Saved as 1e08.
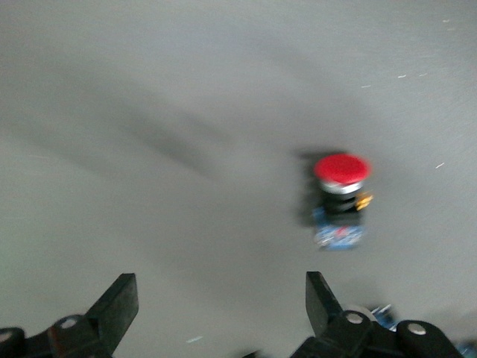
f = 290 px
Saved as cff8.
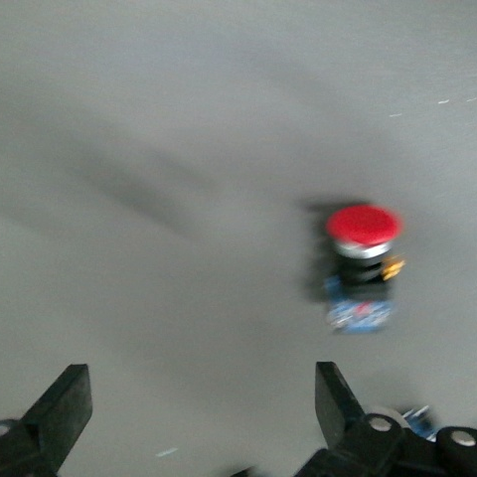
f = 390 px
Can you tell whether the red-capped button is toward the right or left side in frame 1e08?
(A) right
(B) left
(A)
